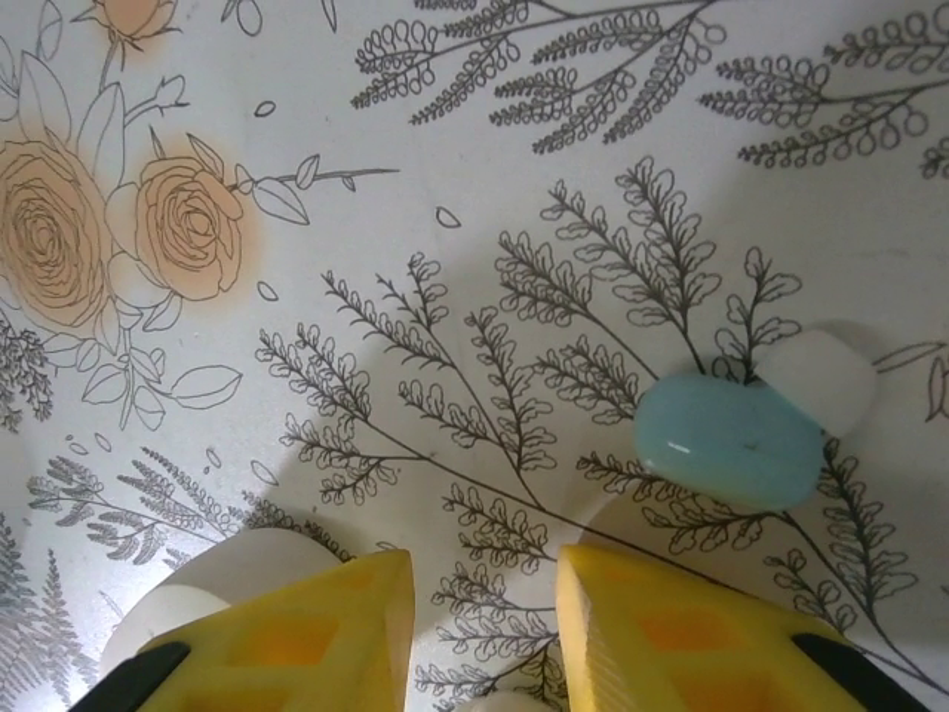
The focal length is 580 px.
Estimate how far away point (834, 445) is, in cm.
7.3
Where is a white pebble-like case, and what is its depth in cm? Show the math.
Pixel: (811, 367)
Edges: (780, 343), (866, 411)
Size in the image = √((866 - 780)² + (411 - 343)²) = 110 px
Physical size ≈ 1.3 cm
Distance from the camera = focal length × physical size / size in the image = 580 × 1.3 / 110 = 6.9 cm
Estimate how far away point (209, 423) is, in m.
0.117
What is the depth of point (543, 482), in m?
0.091
